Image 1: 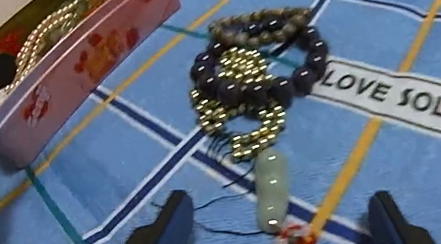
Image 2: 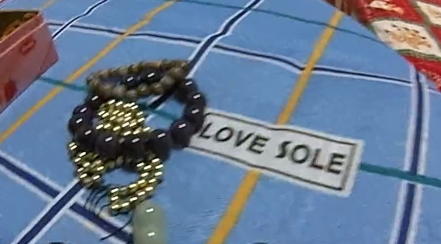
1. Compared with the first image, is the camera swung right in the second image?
yes
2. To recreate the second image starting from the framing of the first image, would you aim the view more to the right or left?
right
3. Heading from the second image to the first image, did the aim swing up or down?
down
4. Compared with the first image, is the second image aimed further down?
no
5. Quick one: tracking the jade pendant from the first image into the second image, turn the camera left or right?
left
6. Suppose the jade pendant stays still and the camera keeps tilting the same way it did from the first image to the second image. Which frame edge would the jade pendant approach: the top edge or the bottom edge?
the bottom edge
